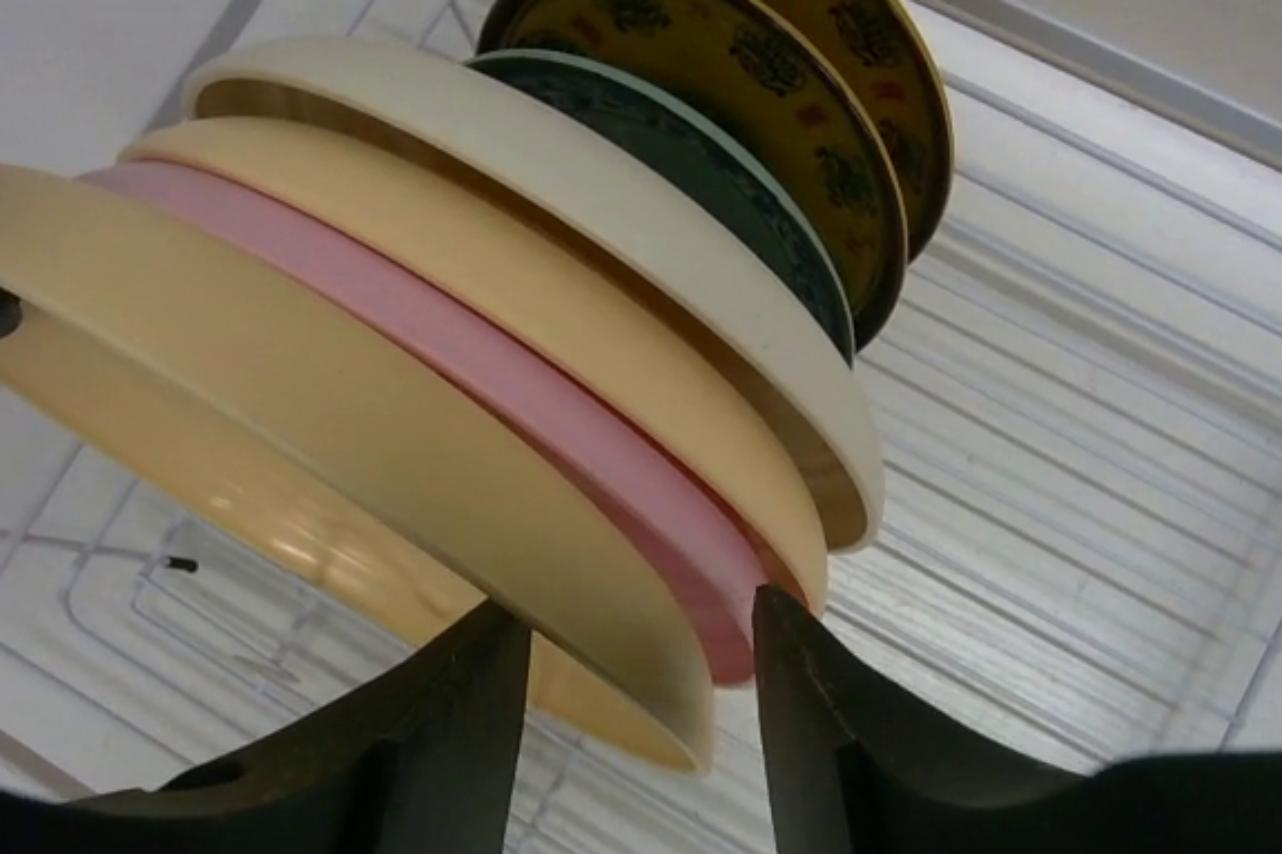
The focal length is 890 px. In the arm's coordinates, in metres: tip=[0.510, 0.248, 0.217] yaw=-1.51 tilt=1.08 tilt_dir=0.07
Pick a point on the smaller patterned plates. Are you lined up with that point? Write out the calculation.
Smaller patterned plates: pixel (734, 74)
Going straight down, the gripper lands at: (640, 606)
Offset right in the image: about 0.021 m
Offset up in the image: about 0.139 m
Image right, in the arm's axes = (cos(yaw), sin(yaw)) = (cos(-1.51), sin(-1.51)) = (0.061, -0.998)
Image up, in the arm's axes = (-sin(yaw), cos(yaw)) = (0.998, 0.061)
Move = offset right * image right + offset up * image up = 0.021 * (0.061, -0.998) + 0.139 * (0.998, 0.061) = (0.140, -0.012) m
Goal = tip + move = (0.510, 0.248) + (0.140, -0.012) = (0.650, 0.236) m
Distance to move = sqrt(0.140^2 + (-0.012)^2) = 0.141 m
Lined up (within 0.02 m)? 0.141 >= 0.02, so no
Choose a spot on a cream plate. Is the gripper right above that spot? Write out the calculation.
Cream plate: pixel (690, 264)
Going straight down, the gripper lands at: (640, 606)
Offset right in the image: about 0.010 m
Offset up in the image: about 0.058 m
Image right, in the arm's axes = (cos(yaw), sin(yaw)) = (cos(-1.51), sin(-1.51)) = (0.061, -0.998)
Image up, in the arm's axes = (-sin(yaw), cos(yaw)) = (0.998, 0.061)
Move = offset right * image right + offset up * image up = 0.010 * (0.061, -0.998) + 0.058 * (0.998, 0.061) = (0.058, -0.006) m
Goal = tip + move = (0.510, 0.248) + (0.058, -0.006) = (0.568, 0.242) m
Distance to move = sqrt(0.058^2 + (-0.006)^2) = 0.058 m
Lined up (within 0.02 m)? 0.058 >= 0.02, so no
